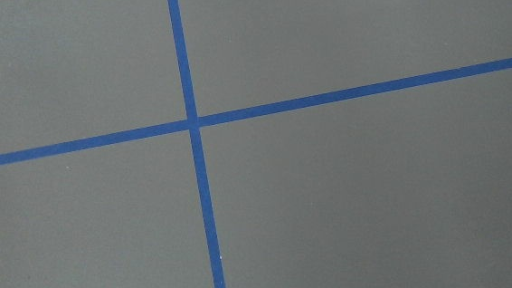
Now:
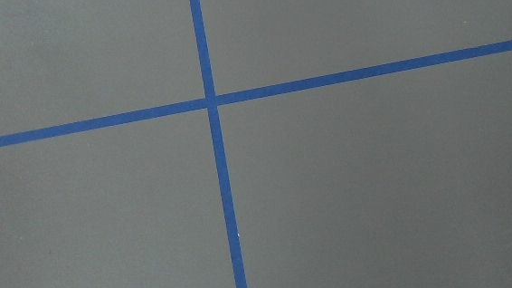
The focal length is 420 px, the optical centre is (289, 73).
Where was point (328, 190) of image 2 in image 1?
[310, 212]
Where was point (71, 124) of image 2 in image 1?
[51, 146]
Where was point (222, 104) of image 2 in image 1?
[204, 126]
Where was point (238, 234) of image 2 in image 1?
[220, 256]
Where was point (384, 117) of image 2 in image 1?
[365, 138]
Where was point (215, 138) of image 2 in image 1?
[197, 160]
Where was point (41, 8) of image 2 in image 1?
[19, 28]
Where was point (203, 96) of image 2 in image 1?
[184, 118]
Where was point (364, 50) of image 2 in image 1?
[345, 71]
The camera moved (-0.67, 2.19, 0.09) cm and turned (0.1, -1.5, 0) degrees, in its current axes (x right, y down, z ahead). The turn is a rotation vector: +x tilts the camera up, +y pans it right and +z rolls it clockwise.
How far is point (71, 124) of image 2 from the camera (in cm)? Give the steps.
Match in image 1: (51, 146)
Lens distortion: small
With the camera's turn undone = (51, 146) rotated by (-0.1, 1.5, 0) degrees = (65, 146)
Shift in y = 146 - 124 = 22 px
Pixels from centre = 146 - 73 = 73 px
Depth = (focal length * move down - pixels from centre * move ahead) / shift = (420 * 2.19 - 73 * 0.09) / 22 = (919.8 - 6.57) / 22 = 913.23 / 22 = 41.5 cm
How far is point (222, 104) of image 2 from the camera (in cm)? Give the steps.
Match in image 1: (204, 126)
Lens distortion: small
With the camera's turn undone = (204, 126) rotated by (-0.1, 1.5, 0) degrees = (215, 126)
Shift in y = 126 - 104 = 22 px
Pixels from centre = 126 - 73 = 53 px
Depth = (focal length * move down - pixels from centre * move ahead) / shift = (420 * 2.19 - 53 * 0.09) / 22 = (919.8 - 4.77) / 22 = 915.03 / 22 = 41.6 cm
